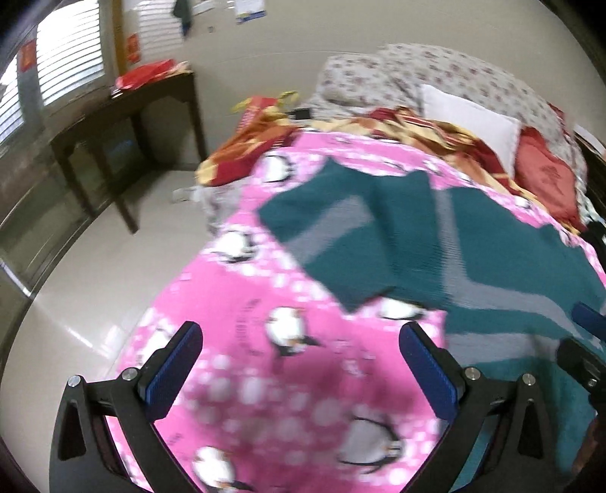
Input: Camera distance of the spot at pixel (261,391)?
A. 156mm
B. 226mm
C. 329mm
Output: A.
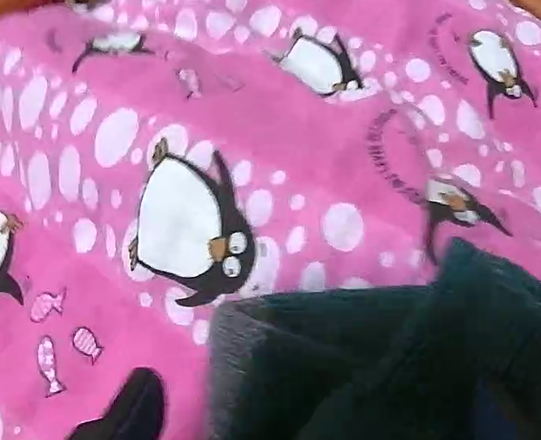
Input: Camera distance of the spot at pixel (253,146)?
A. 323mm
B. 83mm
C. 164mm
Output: C.
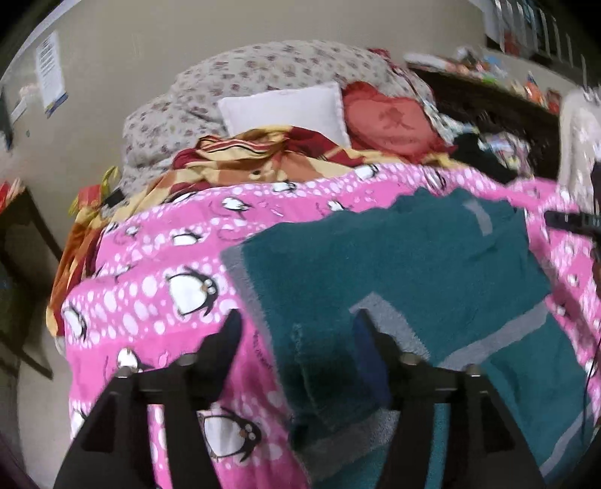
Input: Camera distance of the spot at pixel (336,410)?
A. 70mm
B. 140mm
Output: B.
